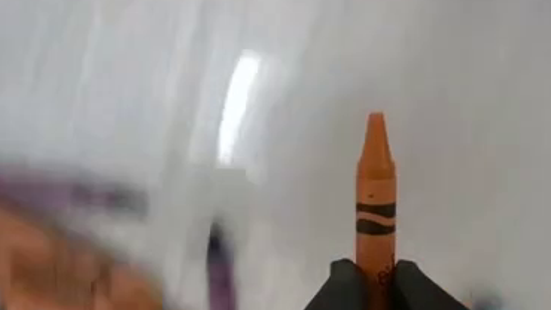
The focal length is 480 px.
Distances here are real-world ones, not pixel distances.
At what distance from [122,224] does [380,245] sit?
0.357 ft

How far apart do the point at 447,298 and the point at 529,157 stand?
4.07 inches

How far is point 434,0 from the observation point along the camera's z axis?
162 mm

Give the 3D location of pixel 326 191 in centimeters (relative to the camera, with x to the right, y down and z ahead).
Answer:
(1.8, 1.3, 16.7)

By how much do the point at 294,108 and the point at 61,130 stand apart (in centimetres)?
7.9

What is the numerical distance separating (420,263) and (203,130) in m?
0.09

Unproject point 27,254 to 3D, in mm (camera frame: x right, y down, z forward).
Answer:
(-79, 32, 162)

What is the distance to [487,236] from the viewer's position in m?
0.16

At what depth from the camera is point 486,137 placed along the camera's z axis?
162mm

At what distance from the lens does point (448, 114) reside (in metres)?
0.16

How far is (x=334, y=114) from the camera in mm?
166

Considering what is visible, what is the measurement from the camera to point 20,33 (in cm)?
17.3

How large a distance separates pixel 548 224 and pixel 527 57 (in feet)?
0.20

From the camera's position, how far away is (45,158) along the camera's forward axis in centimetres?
17.4

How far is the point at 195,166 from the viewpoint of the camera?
0.17 meters

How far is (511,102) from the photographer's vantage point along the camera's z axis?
0.16 metres

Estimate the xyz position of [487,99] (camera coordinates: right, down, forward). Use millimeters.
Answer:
(73, -19, 162)

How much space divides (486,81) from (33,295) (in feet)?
0.55
